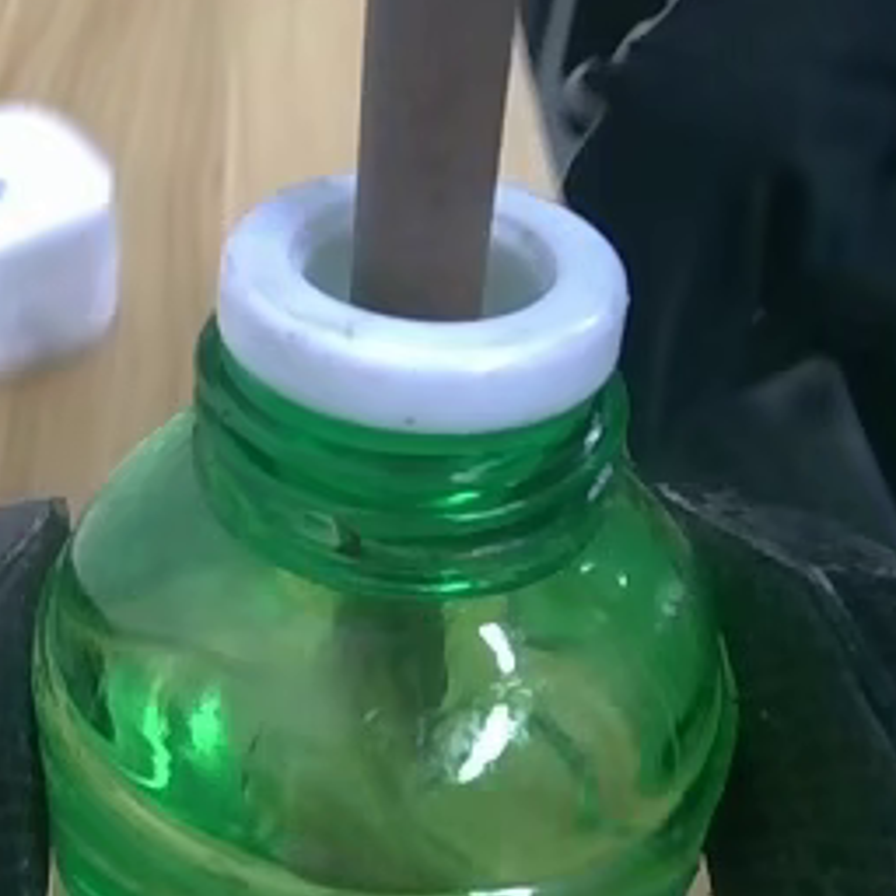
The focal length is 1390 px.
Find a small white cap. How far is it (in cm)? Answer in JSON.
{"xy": [502, 372], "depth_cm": 6.6}
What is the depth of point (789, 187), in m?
0.81
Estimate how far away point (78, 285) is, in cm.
34.4
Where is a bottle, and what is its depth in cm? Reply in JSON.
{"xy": [383, 673], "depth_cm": 7.3}
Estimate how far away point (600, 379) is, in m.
0.07
